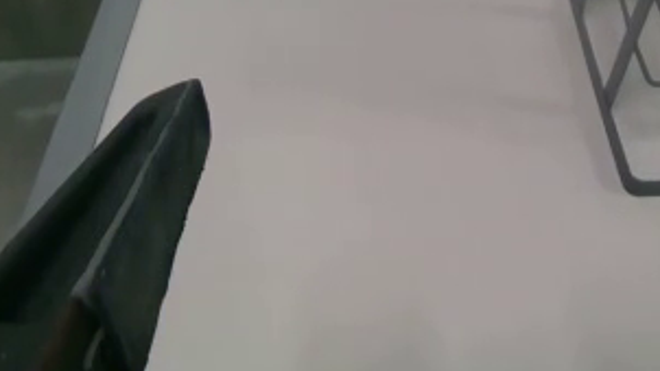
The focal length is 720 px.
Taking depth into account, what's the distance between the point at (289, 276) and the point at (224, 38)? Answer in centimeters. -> roughly 16.2 cm
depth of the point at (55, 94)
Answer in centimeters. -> roughly 65.7 cm
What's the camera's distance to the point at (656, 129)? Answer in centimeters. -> roughly 34.1 cm
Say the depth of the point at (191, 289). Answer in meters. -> roughly 0.323 m
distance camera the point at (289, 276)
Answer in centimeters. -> roughly 32.0 cm
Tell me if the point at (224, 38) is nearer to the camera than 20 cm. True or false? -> false
